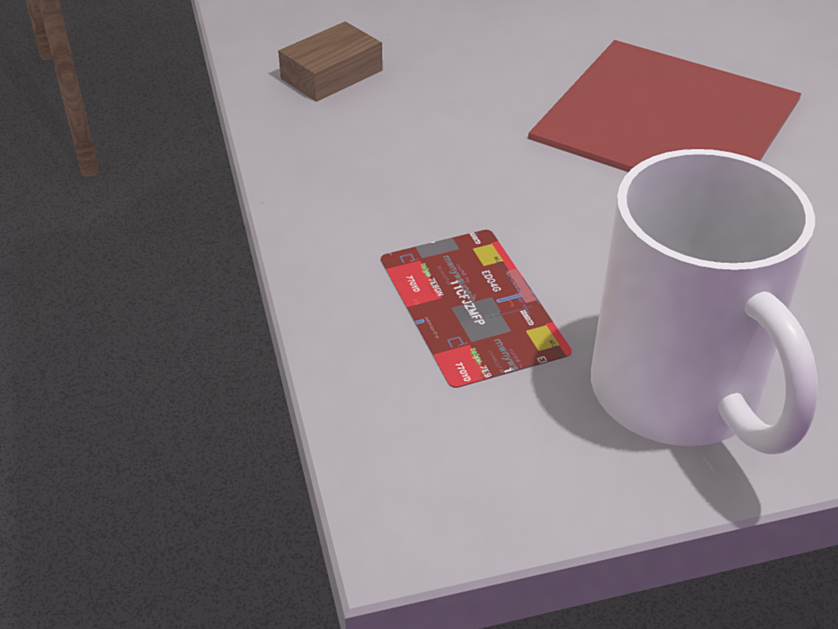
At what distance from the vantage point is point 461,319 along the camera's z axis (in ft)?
1.56

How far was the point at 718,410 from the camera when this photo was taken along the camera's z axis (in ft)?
1.35

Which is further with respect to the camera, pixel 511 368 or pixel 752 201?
pixel 511 368

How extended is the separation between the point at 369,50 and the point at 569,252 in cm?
17.5

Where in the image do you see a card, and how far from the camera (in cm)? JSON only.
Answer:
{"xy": [474, 307], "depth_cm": 48.0}

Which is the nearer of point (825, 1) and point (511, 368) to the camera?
point (511, 368)

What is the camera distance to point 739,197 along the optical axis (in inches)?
16.50

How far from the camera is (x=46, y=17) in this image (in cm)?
160.2

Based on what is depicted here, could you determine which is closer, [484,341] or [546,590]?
[546,590]

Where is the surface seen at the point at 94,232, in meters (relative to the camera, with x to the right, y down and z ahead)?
(-0.483, -0.122, 1.690)

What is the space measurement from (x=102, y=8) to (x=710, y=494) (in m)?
2.02

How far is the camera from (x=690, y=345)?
39.1 cm

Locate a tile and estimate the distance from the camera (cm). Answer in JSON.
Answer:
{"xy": [662, 110], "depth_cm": 58.4}

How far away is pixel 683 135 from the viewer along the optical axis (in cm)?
56.7

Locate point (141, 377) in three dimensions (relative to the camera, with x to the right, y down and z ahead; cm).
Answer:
(-36.0, 8.2, 147.5)

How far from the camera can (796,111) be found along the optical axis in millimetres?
590

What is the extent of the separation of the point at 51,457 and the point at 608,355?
1.10 m

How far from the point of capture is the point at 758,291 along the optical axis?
1.229ft

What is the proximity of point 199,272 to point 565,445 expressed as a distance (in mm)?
1260
